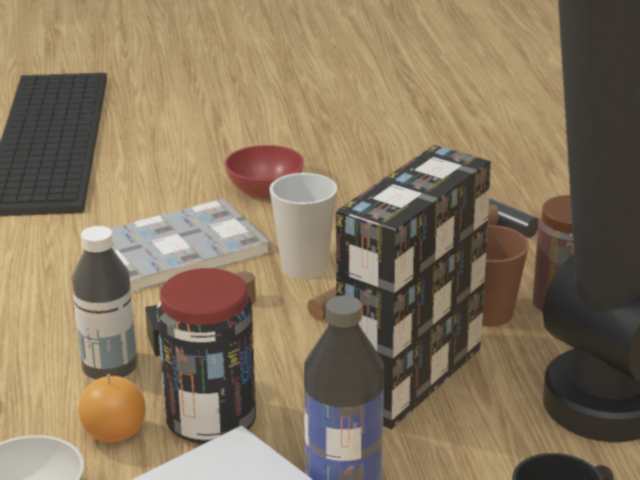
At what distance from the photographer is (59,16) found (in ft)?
7.84

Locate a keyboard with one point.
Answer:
(50, 143)

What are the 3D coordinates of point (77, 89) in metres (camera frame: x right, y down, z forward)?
(-0.359, -0.223, 2.070)

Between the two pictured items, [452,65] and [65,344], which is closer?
[65,344]

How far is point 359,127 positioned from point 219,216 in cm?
34.4

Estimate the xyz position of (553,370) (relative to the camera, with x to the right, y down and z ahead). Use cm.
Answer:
(23.3, 13.0, 139.5)

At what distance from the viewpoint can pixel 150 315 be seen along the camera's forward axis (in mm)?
1490

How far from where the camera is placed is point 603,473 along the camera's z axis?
1181mm

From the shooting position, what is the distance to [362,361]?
1.19 meters

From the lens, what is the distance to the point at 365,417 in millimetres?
1210

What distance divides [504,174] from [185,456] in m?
0.74

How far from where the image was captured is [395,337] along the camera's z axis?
1319mm

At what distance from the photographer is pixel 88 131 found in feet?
6.37

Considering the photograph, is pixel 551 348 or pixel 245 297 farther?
pixel 551 348

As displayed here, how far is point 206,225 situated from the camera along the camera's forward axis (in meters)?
1.70

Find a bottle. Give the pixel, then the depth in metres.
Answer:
(103, 308), 1.404 metres

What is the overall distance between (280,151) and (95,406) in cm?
60.5

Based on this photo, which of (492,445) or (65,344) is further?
(65,344)

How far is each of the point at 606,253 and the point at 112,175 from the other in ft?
2.65
